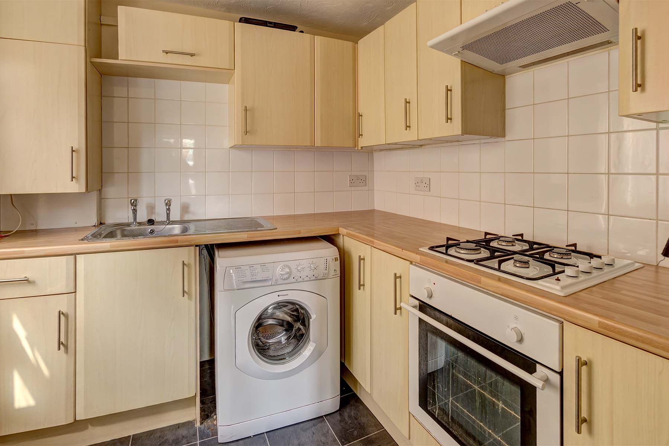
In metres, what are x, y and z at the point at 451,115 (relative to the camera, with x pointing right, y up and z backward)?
(0.51, 0.47, -1.55)

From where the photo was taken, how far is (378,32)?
206 centimetres

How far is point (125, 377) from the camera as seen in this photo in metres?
1.65

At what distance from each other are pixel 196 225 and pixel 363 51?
147 centimetres

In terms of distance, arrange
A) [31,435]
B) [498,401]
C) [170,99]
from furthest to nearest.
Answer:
[170,99], [31,435], [498,401]

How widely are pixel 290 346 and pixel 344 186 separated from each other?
126cm

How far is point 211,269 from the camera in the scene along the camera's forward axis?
2262 millimetres

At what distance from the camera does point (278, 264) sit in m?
1.69

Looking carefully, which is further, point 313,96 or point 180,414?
point 313,96

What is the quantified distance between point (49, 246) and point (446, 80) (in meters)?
1.83

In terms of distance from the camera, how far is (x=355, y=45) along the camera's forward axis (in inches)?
89.1

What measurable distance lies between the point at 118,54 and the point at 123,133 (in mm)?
431

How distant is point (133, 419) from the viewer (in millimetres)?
1753

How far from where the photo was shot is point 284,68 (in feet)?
6.83

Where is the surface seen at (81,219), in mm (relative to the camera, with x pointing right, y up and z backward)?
(-1402, 18, -1979)

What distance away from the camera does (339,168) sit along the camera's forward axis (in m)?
2.63

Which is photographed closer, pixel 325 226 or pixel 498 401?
pixel 498 401

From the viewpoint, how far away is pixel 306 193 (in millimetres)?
2547

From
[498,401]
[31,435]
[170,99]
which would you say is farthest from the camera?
[170,99]

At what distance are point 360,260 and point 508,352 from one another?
2.87 ft

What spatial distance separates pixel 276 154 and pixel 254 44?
69 cm

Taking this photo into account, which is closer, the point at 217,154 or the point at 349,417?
the point at 349,417

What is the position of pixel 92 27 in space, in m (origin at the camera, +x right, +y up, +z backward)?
(-1.22, 0.98, -1.79)
